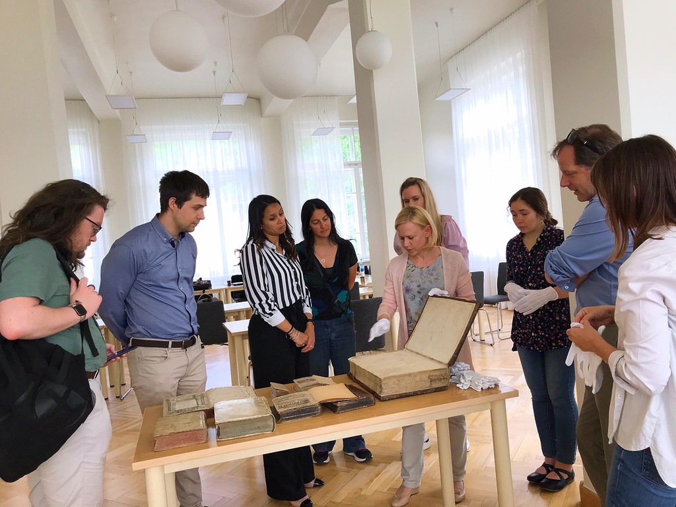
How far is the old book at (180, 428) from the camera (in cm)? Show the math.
Opposite edges: (153, 435), (207, 427)
Actual size ≈ 16.0 cm
Size in the image = sqrt((207 - 153)^2 + (435 - 427)^2) = 55 px
Focal length ≈ 530 px
Depth = focal length * actual size / size in the image = 530 * 16.0 / 55 = 154.2 cm
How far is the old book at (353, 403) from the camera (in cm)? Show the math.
Opposite edges: (321, 405), (370, 394)
Actual size ≈ 16.4 cm
Size in the image = sqrt((370 - 321)^2 + (405 - 394)^2) = 50 px
Depth = focal length * actual size / size in the image = 530 * 16.4 / 50 = 173.8 cm
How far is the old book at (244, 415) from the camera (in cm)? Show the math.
Opposite edges: (214, 422), (272, 413)
Actual size ≈ 17.4 cm
Size in the image = sqrt((272 - 214)^2 + (422 - 413)^2) = 59 px
Depth = focal length * actual size / size in the image = 530 * 17.4 / 59 = 156.3 cm
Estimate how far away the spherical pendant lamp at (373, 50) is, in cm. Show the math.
Opposite edges: (373, 29), (373, 70)
Actual size ≈ 31.3 cm
Size in the image = 70 - 29 = 41 px
Depth = focal length * actual size / size in the image = 530 * 31.3 / 41 = 404.6 cm
